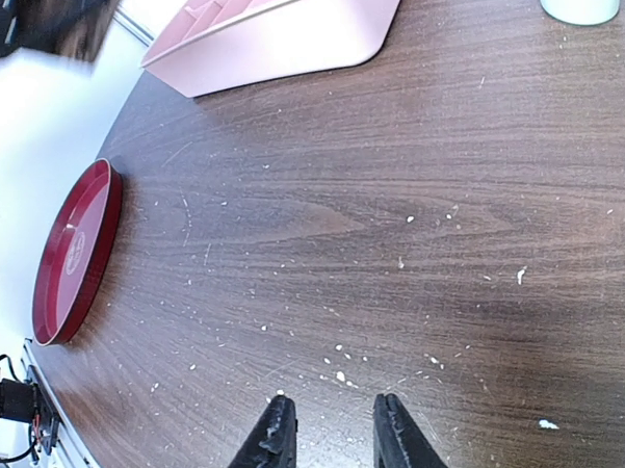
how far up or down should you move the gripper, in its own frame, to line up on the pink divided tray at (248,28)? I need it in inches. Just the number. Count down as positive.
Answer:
-5.1
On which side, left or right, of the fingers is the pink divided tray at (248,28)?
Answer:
left
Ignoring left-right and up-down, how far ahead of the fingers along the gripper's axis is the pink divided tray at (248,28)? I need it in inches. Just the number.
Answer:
8.7
